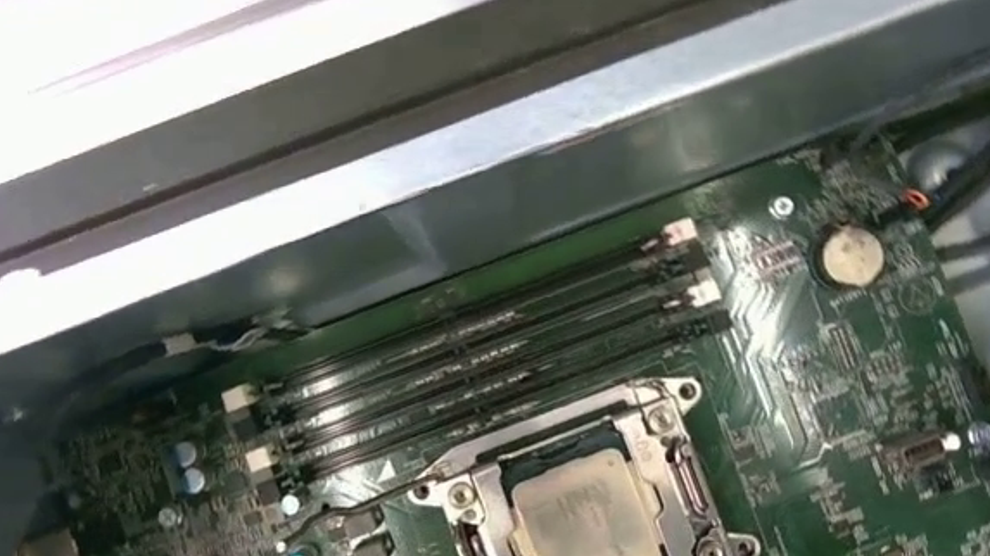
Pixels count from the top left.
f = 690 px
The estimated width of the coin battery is 22 mm.
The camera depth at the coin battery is 223 mm.
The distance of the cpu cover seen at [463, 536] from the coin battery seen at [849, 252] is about 156 mm.
